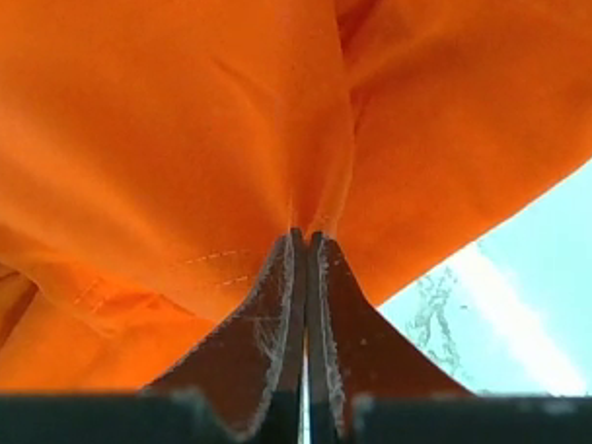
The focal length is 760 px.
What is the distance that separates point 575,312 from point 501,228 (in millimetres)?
31

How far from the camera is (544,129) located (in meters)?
0.190

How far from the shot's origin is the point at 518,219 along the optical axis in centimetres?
21.0

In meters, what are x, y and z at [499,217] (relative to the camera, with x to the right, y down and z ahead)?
(0.055, -0.002, 0.205)

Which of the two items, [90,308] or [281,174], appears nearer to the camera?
[281,174]

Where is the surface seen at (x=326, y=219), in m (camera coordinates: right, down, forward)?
(0.007, -0.001, 0.184)

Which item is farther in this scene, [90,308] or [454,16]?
[90,308]

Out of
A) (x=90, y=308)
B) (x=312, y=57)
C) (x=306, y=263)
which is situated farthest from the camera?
(x=90, y=308)

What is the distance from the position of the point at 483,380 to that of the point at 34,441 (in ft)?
0.692

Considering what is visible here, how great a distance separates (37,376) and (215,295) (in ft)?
0.388

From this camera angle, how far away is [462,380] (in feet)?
0.766

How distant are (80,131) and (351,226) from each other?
0.082 m

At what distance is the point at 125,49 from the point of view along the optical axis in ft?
0.699

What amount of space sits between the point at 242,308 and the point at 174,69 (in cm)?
11.4

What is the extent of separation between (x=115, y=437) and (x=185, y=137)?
17.5 cm

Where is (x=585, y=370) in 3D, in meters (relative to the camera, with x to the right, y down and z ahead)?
(0.082, 0.042, 0.217)

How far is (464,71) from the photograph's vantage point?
0.636 feet

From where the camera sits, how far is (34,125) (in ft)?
0.741

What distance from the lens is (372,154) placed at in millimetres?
210

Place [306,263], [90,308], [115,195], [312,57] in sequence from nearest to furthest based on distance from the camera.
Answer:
[306,263] < [312,57] < [115,195] < [90,308]

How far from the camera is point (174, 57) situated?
8.09 inches

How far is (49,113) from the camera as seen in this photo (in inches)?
8.79
